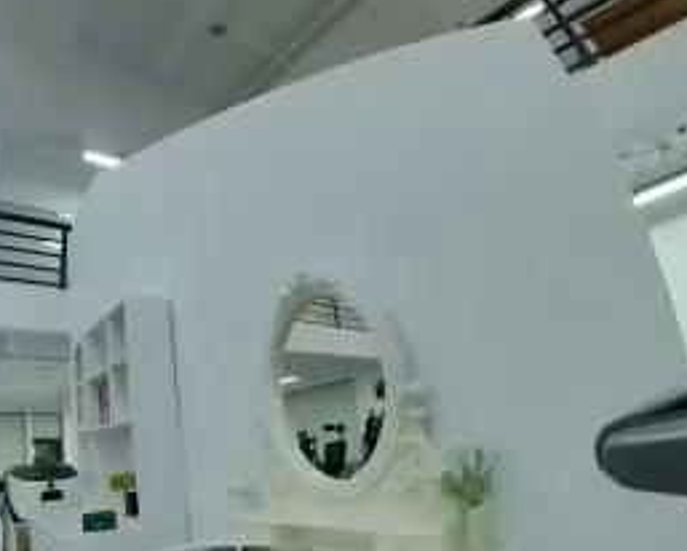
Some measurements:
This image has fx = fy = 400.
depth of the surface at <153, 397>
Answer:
approx. 1708 mm
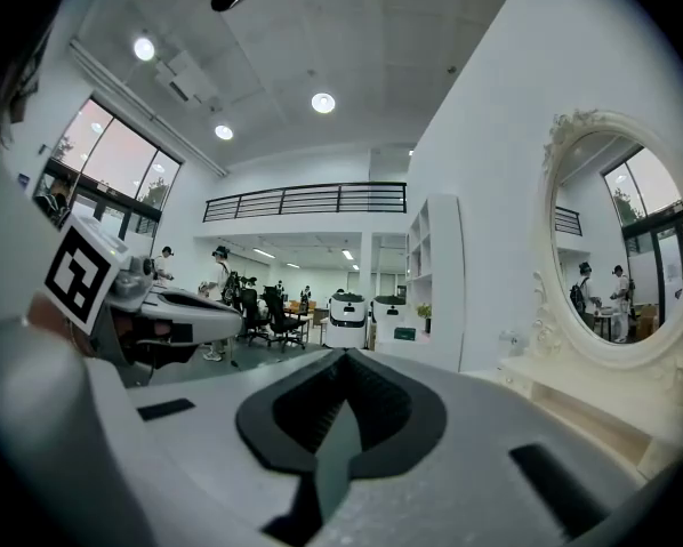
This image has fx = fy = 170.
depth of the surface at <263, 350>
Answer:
approx. 2625 mm
